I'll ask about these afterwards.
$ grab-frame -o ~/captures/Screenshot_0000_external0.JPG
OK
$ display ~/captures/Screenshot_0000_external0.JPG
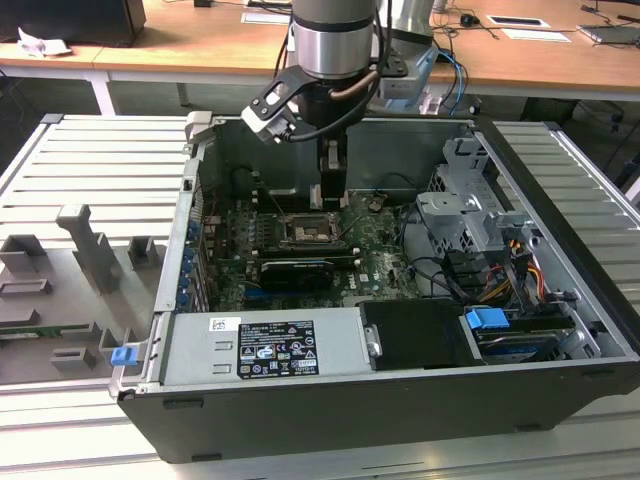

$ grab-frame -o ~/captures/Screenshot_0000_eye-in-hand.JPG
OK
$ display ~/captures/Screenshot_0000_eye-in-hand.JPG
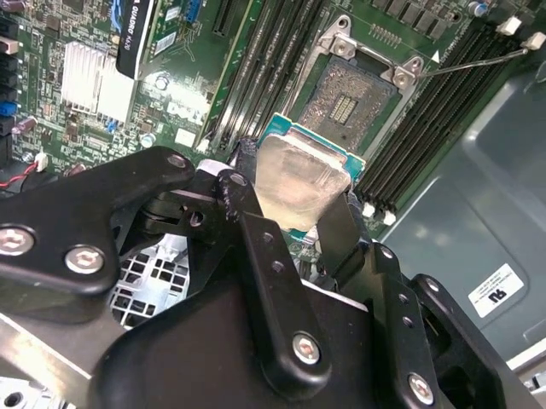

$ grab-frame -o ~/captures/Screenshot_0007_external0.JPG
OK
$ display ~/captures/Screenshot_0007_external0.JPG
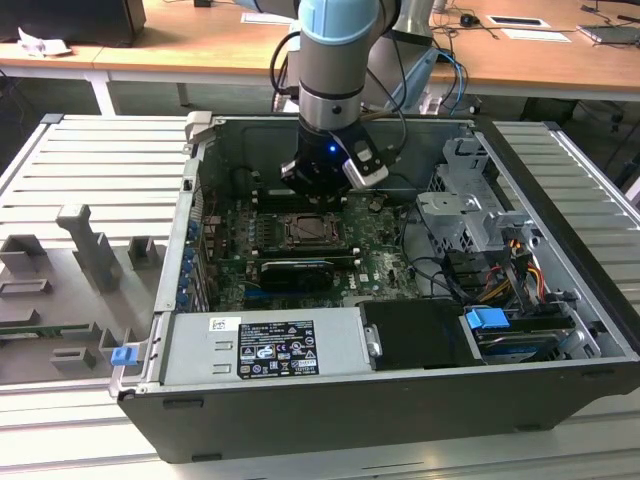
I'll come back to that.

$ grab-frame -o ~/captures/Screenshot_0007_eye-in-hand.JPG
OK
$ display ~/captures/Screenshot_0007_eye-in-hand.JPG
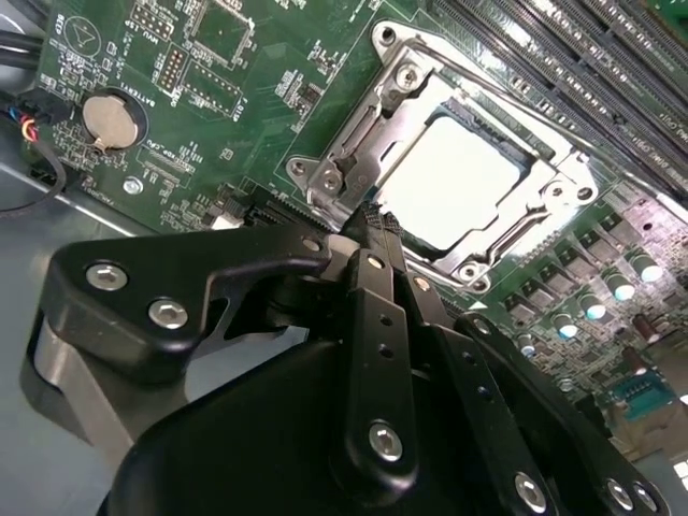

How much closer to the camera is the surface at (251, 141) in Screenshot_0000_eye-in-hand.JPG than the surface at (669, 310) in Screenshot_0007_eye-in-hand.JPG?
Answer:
0.047 meters
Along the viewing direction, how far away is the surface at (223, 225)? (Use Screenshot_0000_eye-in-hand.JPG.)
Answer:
Roughly 0.099 meters
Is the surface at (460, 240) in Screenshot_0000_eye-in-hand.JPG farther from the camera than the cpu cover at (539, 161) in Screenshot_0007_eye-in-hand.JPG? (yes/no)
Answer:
Yes
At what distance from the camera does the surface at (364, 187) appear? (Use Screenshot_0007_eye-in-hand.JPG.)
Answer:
Roughly 0.159 meters
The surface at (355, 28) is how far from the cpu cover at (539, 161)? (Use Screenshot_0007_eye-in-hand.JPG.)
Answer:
Roughly 0.077 meters
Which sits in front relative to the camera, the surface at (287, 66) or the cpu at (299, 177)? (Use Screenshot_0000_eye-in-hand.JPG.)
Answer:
The cpu at (299, 177)
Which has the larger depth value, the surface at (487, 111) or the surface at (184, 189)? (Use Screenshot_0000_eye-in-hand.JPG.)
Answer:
The surface at (487, 111)
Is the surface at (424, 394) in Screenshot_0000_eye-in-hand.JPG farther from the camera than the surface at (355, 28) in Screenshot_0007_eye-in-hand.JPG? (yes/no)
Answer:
No
